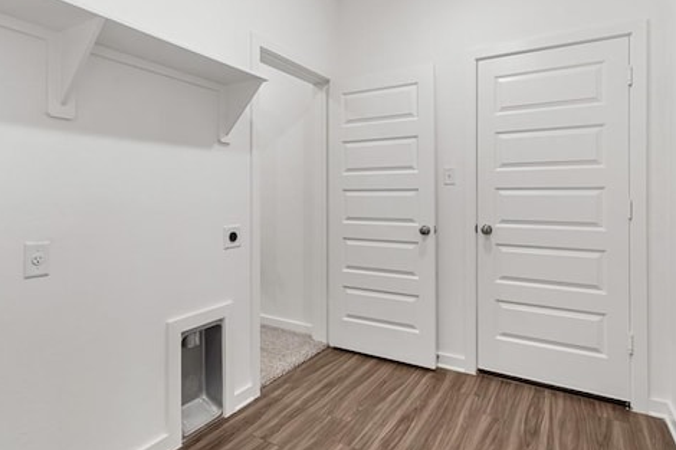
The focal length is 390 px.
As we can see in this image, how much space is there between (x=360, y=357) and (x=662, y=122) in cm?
231

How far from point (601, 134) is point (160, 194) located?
2.33 meters

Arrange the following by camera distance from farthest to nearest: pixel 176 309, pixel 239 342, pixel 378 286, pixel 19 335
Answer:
pixel 378 286
pixel 239 342
pixel 176 309
pixel 19 335

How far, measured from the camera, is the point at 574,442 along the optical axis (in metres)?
1.85

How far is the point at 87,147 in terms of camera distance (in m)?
1.46

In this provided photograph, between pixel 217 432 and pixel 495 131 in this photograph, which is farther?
pixel 495 131

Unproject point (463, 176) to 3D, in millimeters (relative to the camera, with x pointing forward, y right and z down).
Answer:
(2553, 826, -322)

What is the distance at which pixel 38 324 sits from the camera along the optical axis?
4.38ft

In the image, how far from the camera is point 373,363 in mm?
2761

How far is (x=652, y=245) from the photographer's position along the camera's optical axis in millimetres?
2082

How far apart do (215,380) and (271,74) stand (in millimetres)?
2524

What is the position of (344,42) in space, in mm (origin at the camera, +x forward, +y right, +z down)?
(2972, 48, -1403)

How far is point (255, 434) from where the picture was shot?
192cm

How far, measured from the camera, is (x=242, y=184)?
84.0 inches

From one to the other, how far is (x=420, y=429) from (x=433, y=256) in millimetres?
1062

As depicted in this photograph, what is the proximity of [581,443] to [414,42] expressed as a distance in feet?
8.31

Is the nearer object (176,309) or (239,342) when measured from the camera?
(176,309)

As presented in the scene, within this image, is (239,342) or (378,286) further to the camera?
(378,286)

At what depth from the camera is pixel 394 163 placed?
2.70m

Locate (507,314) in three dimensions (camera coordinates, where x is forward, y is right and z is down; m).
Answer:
(2.45, 1.06, 0.56)

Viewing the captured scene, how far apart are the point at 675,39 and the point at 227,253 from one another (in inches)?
98.0

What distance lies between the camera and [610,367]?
7.15 ft

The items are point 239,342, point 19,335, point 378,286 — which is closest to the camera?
point 19,335
